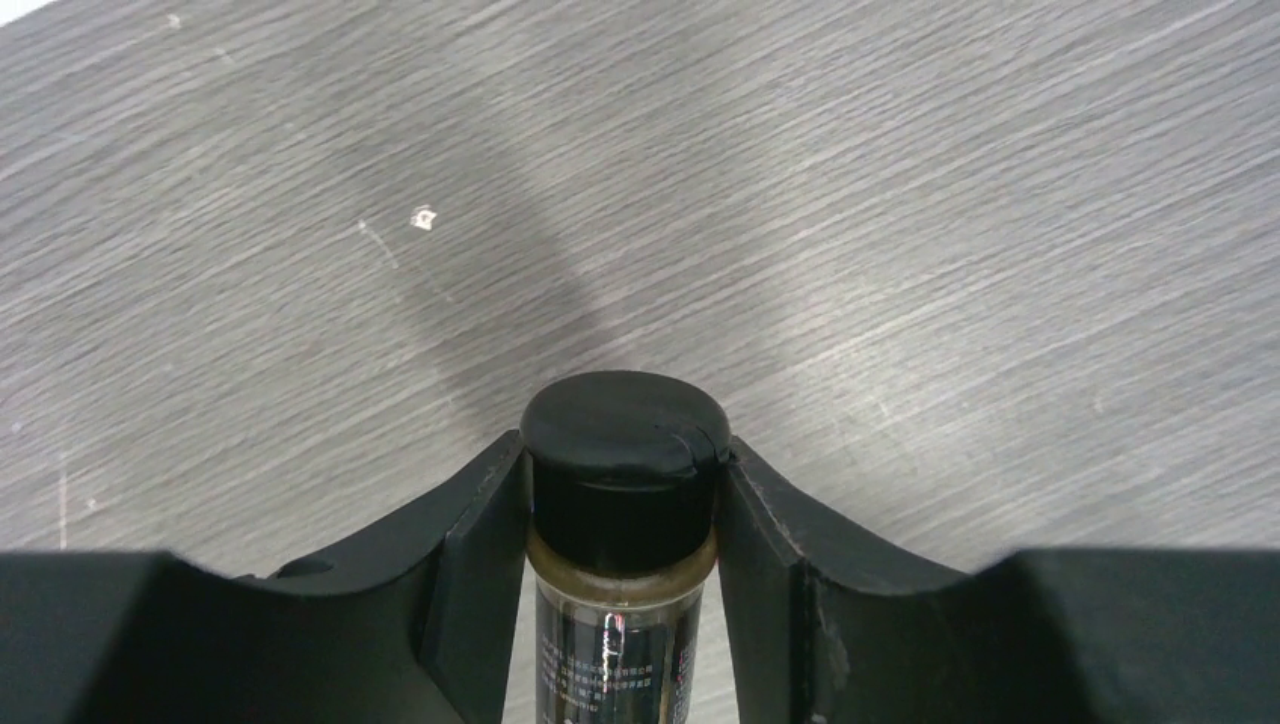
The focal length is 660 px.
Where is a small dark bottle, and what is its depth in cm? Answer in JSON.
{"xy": [622, 453], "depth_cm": 11.7}
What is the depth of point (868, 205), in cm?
20.9
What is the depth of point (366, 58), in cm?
20.3
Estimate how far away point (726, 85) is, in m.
0.204
